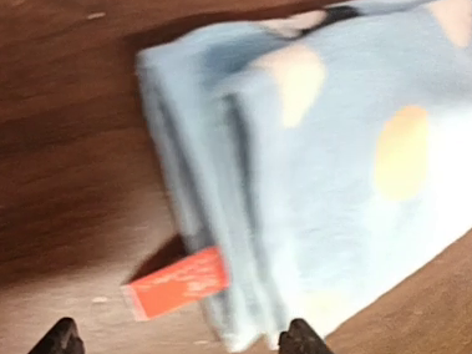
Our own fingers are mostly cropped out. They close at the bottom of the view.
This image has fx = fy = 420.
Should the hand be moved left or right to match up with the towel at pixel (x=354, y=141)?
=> right
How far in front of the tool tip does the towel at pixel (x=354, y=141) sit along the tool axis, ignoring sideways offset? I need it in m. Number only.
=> 0.08
